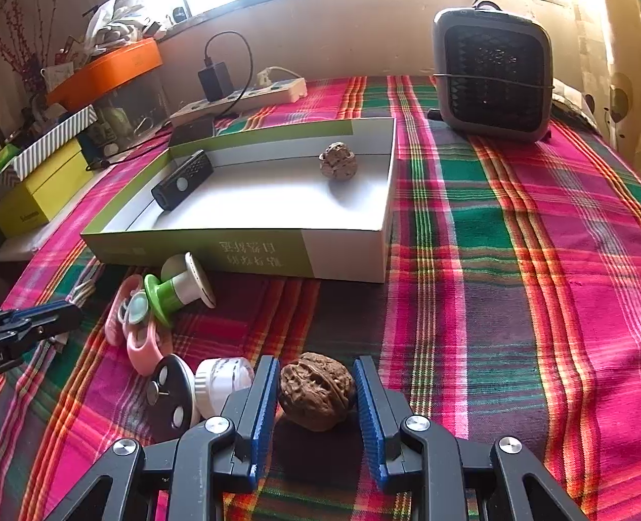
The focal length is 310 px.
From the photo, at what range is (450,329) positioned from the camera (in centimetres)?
13.4

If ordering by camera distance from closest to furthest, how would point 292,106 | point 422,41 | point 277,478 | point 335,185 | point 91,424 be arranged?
point 277,478 → point 91,424 → point 335,185 → point 292,106 → point 422,41

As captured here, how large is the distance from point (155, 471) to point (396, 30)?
2.151 ft

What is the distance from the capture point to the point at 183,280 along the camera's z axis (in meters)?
0.154

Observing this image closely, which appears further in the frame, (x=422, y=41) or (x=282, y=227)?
(x=422, y=41)

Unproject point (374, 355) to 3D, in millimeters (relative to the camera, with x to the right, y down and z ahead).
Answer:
(24, 42, 133)

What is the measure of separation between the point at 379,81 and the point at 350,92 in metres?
0.080

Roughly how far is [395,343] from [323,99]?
405 millimetres

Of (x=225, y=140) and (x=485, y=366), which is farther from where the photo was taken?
(x=225, y=140)

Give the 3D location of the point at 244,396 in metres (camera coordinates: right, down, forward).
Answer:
(-0.024, 0.043, 0.090)

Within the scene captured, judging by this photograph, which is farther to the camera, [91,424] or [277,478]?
[91,424]

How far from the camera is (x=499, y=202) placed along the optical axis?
0.190 m

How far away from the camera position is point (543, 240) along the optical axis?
0.160m

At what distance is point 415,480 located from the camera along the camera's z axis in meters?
0.061

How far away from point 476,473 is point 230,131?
437 millimetres

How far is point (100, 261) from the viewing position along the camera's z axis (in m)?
0.226

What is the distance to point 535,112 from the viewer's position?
0.214 metres

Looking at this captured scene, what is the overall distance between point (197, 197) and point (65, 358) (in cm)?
18.1

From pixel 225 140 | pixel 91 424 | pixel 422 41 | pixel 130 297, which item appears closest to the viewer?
pixel 91 424

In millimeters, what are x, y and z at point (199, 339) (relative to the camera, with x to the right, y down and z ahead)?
(-66, 42, 156)

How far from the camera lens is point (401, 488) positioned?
0.061 metres

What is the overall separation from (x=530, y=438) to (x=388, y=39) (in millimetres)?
625

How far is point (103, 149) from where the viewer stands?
52.9 cm
